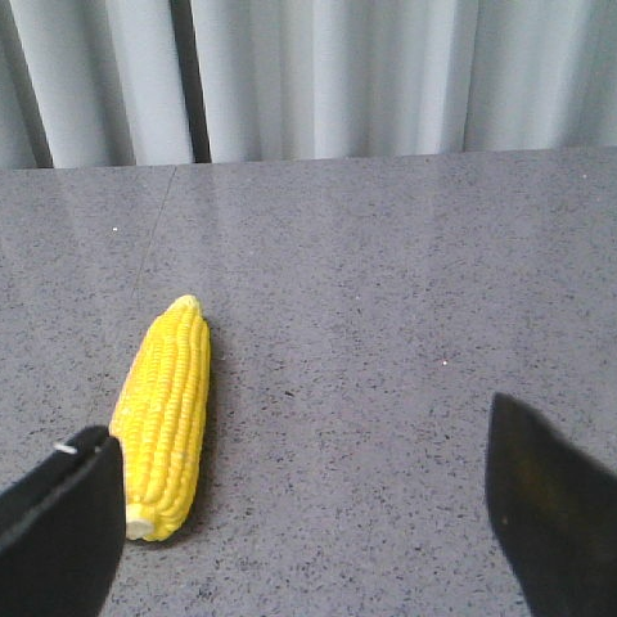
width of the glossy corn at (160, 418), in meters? 0.048m
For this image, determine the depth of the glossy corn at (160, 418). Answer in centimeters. 32.8cm
